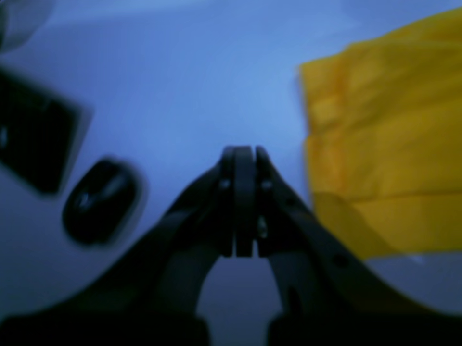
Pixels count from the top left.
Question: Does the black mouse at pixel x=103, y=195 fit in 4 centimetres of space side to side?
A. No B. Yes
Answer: A

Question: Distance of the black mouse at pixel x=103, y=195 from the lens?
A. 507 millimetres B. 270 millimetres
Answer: B

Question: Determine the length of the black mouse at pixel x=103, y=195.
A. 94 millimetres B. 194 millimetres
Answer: A

